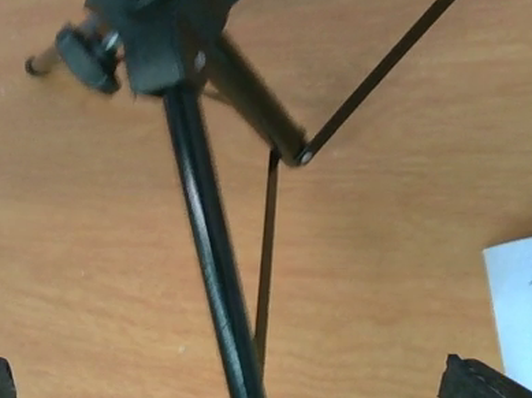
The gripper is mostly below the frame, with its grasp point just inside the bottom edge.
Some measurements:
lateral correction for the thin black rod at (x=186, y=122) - Left
